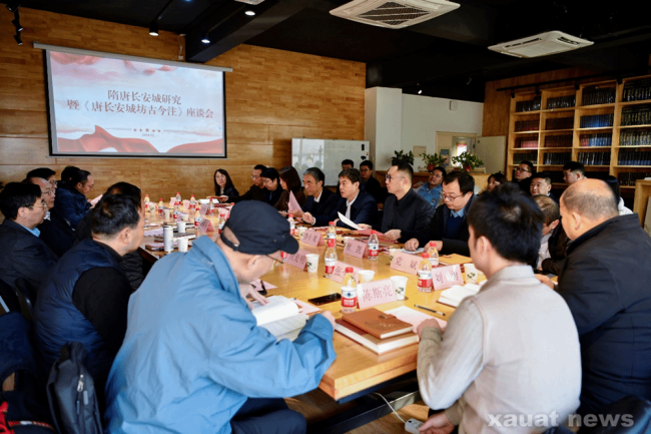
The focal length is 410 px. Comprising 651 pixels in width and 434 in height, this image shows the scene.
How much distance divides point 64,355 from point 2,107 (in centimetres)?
629

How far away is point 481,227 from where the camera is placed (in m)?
1.27

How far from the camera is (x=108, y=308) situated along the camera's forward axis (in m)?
1.52

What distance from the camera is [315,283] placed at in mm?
2285

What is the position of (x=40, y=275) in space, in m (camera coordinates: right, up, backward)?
(-1.68, -0.34, -2.41)

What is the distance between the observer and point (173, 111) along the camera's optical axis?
6.99 metres

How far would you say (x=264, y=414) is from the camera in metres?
1.57

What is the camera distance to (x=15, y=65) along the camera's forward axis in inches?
226

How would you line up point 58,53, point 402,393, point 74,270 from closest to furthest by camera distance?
point 74,270
point 402,393
point 58,53

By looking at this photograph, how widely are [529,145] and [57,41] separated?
30.6 ft

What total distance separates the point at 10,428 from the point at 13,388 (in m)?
0.27

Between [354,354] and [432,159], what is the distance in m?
6.65

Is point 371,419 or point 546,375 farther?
point 371,419

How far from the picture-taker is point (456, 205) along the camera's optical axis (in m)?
3.17

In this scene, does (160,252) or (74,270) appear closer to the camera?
(74,270)

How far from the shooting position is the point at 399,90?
9016 millimetres

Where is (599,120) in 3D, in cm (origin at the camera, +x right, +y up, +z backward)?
(538, 189, -803)

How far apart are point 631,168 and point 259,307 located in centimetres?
867

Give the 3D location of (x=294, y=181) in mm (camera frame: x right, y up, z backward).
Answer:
(-406, 465, -5430)

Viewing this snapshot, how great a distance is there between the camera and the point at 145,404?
113 centimetres

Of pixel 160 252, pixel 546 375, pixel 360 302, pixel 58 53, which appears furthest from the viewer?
pixel 58 53

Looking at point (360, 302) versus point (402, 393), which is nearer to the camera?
point (360, 302)

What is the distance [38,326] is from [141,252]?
1.73 metres
